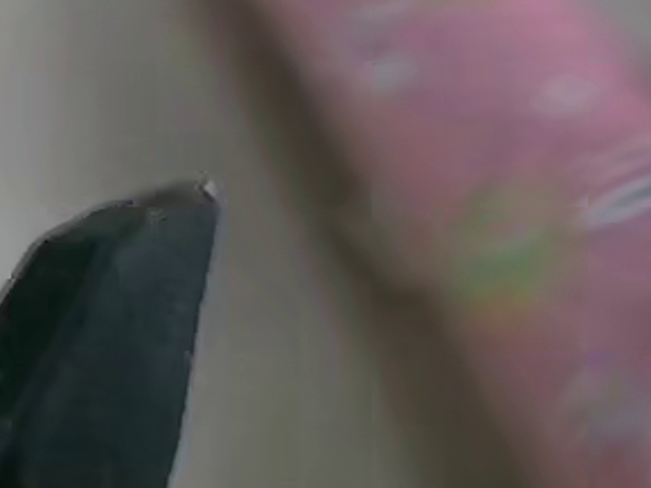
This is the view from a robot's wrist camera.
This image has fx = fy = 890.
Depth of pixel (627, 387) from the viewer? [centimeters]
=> 13 cm.
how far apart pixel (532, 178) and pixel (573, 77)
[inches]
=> 1 in.
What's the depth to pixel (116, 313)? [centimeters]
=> 8 cm.
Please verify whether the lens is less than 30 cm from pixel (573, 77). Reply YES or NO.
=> YES.
